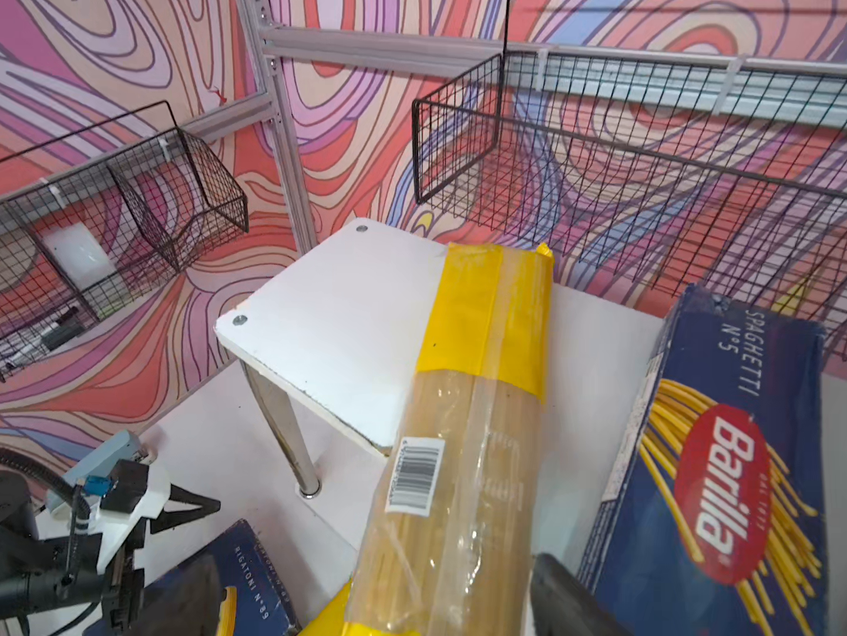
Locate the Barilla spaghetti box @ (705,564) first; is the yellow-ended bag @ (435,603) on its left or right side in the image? left
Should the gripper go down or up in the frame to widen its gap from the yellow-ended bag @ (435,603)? up
